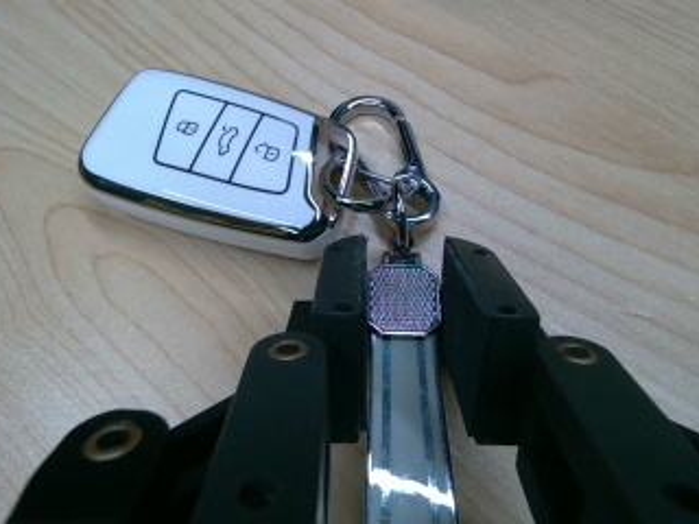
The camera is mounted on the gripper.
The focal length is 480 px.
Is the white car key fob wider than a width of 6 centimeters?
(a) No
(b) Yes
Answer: (a) No
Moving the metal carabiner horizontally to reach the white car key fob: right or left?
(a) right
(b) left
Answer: (b) left
